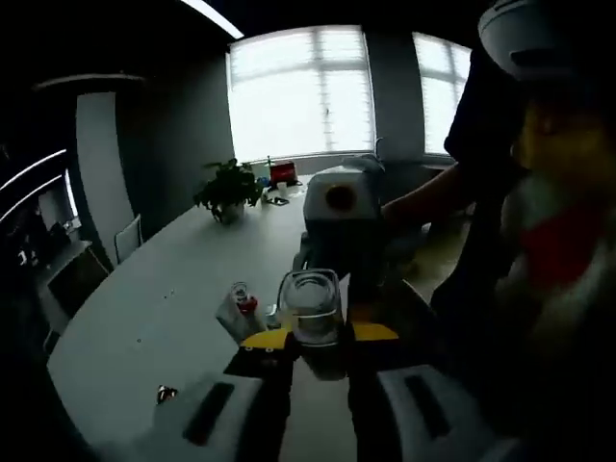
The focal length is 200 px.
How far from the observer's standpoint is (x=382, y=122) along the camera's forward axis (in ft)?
6.761

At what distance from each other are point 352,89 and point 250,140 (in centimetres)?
143.1

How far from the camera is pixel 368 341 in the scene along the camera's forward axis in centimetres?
8.0

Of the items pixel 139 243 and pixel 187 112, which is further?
pixel 187 112

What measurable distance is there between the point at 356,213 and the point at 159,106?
139.41 inches

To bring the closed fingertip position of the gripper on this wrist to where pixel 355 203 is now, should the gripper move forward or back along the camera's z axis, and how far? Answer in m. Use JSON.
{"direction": "forward", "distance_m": 0.060}

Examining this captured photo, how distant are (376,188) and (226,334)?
474mm

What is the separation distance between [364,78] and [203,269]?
2.567m

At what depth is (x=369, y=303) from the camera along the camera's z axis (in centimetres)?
14.4

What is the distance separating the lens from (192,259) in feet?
2.475

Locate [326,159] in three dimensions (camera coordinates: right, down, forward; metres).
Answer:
(0.184, -0.849, 2.334)

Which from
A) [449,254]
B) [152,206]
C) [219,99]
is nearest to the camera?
[449,254]

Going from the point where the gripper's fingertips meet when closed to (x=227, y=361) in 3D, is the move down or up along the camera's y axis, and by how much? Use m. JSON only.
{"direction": "down", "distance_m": 0.245}

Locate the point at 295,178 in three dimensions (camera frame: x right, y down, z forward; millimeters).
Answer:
(-144, -450, 1735)

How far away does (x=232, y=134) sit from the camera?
2269mm

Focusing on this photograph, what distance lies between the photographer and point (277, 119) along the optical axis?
87.49 inches

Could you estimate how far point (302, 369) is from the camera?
1.126 feet

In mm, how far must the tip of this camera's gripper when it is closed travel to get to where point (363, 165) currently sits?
150

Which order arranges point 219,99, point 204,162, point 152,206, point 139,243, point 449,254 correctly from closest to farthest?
1. point 139,243
2. point 449,254
3. point 219,99
4. point 204,162
5. point 152,206

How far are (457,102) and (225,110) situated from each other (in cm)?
309.4

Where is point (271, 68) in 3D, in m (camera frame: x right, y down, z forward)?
(-0.495, -2.019, 1.914)

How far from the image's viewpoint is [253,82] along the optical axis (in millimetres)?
1999

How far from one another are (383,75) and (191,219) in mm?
2522

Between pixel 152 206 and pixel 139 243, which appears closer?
pixel 139 243

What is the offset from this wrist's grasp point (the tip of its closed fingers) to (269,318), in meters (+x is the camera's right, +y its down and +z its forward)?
(-0.077, 0.115, 0.225)

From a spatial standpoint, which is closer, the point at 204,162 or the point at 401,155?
the point at 401,155

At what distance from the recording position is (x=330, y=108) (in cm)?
212.0
